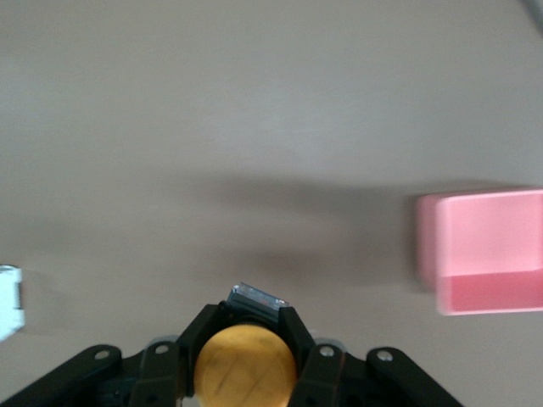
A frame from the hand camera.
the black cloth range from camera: not in this picture
point column 55, row 255 distance from the pink bin located at column 488, row 250: 48.9 cm
